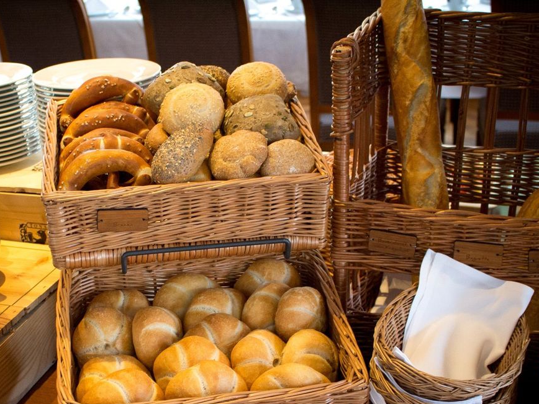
Q: distance between the pretzel at column 104, row 166 and pixel column 507, row 321?
0.56 metres
is pixel column 12, row 196 behind the pretzel at column 104, row 166 depth-wise
yes
Find which of pixel column 532, row 177 and pixel column 167, row 363 lies farther from the camera.
pixel column 532, row 177
Straight-line distance, pixel column 12, row 196 to pixel column 167, row 363?
0.47 metres
Tell me the distance between the camera and pixel column 507, row 321.
1.43 metres
